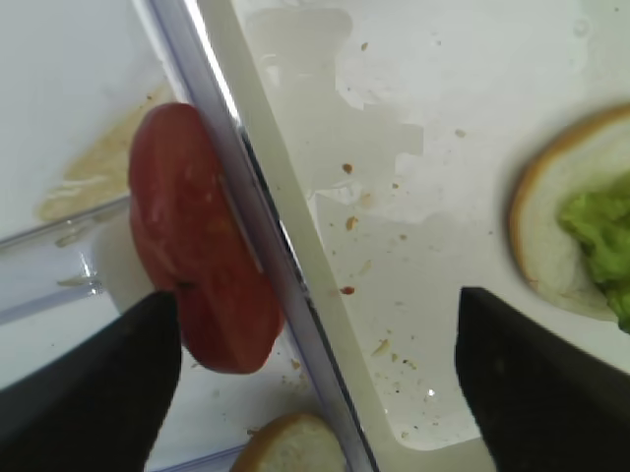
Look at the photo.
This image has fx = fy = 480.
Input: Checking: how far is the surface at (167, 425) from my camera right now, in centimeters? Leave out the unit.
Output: 23.2
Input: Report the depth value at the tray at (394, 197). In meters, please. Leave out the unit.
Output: 0.195
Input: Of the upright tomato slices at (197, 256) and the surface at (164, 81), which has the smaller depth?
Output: upright tomato slices at (197, 256)
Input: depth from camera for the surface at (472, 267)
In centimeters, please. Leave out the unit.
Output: 20.7
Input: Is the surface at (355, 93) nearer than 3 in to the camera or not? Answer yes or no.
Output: no
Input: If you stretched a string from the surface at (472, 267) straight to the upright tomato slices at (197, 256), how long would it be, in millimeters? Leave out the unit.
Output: 122
